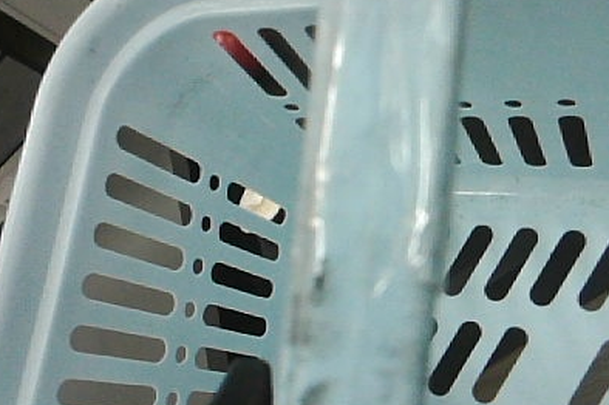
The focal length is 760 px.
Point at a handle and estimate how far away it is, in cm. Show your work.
Pixel: (371, 189)
Edge pixels: (296, 240), (442, 257)
Size in the image = √((442 - 296)² + (257 - 240)²) = 147 px
Physical size ≈ 1.5 cm
Depth = focal length × physical size / size in the image = 760 × 1.5 / 147 = 7.8 cm
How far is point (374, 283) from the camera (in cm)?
7.6
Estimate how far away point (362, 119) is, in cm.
7.8
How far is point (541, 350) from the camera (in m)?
0.307
